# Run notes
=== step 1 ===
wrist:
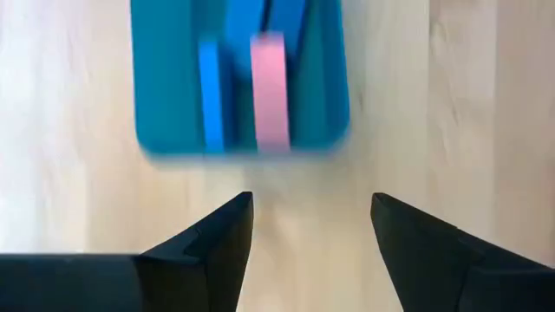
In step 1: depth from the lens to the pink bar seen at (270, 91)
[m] Maybe 0.188 m.
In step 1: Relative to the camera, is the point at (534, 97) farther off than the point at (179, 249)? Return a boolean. True
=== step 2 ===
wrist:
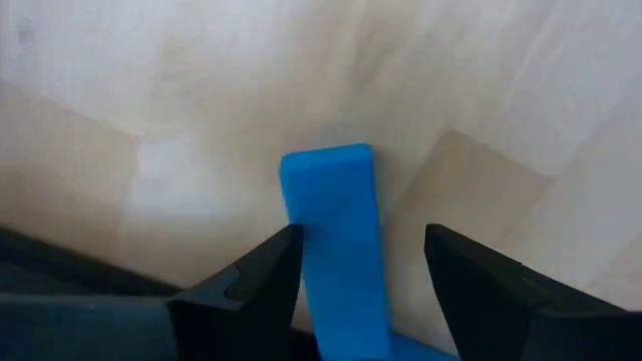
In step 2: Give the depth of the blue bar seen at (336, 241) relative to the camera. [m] Close to 0.113 m.
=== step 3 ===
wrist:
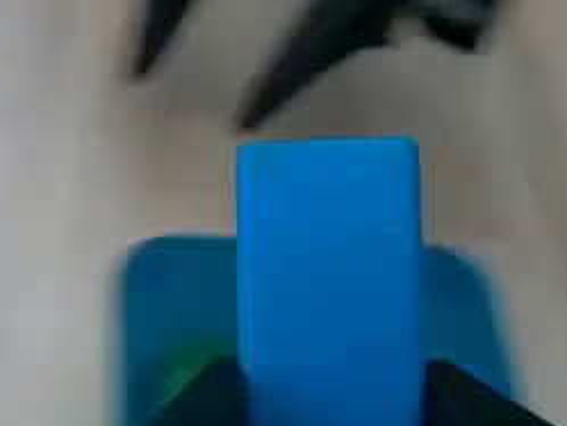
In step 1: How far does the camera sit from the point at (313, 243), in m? Looks like 0.220 m.
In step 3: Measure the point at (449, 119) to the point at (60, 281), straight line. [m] Approximately 0.215 m.
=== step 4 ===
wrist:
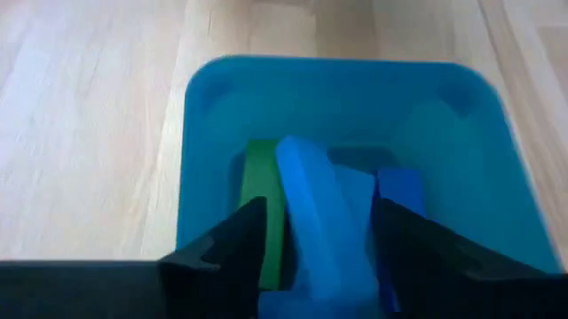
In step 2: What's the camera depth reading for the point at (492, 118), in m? Somewhere near 0.113 m.
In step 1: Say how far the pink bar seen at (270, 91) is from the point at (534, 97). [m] Estimated: 0.191 m.
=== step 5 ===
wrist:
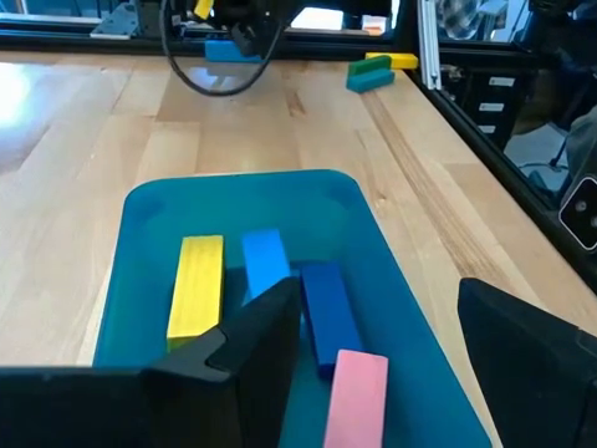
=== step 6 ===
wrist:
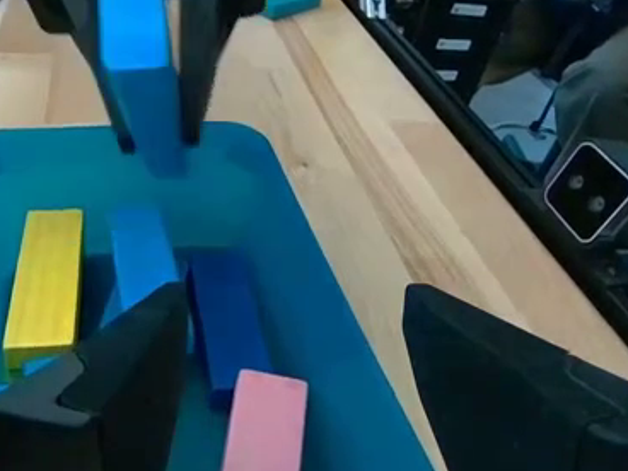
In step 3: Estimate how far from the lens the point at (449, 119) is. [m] 0.389 m from the camera.
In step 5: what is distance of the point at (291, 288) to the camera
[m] The point at (291, 288) sits about 0.096 m away.
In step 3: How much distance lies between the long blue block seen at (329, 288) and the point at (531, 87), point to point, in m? Around 0.360 m, point to point.
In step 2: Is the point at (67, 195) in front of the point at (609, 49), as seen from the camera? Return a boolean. False
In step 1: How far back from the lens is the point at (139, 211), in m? Maybe 0.238 m.
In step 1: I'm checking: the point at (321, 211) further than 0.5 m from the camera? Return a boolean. False
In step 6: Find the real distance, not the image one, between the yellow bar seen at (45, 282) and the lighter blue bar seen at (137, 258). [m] Looks like 0.034 m.
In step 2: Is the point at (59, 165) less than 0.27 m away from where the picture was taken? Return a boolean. True
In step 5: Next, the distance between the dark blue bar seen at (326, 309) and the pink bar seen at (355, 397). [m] 0.059 m
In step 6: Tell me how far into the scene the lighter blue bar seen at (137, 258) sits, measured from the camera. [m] 0.204 m from the camera.
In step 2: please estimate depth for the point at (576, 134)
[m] The camera is 0.117 m from the point at (576, 134).
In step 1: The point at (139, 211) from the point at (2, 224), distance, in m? 0.136 m or so.
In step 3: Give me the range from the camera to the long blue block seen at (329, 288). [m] Approximately 0.093 m.
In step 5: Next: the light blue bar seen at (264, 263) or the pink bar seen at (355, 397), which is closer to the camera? The closer one is the pink bar.
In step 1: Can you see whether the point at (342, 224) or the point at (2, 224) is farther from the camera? The point at (2, 224), by depth.
